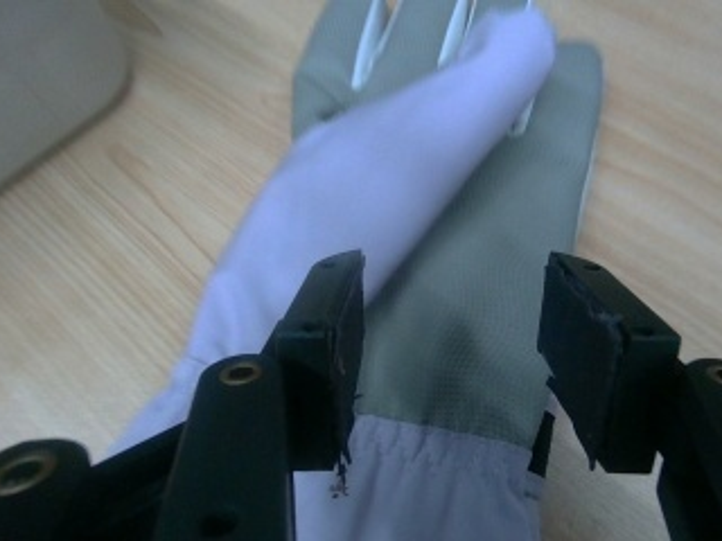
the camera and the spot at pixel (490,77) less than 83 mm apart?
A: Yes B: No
B
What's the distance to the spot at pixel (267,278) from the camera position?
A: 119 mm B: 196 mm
A
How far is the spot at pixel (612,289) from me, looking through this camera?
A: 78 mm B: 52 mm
A
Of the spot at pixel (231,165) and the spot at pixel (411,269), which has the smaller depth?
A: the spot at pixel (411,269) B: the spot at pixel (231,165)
A
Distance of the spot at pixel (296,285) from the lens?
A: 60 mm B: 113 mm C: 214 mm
B
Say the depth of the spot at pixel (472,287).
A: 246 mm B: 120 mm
B
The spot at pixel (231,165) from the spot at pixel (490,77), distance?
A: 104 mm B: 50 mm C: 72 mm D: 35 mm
A
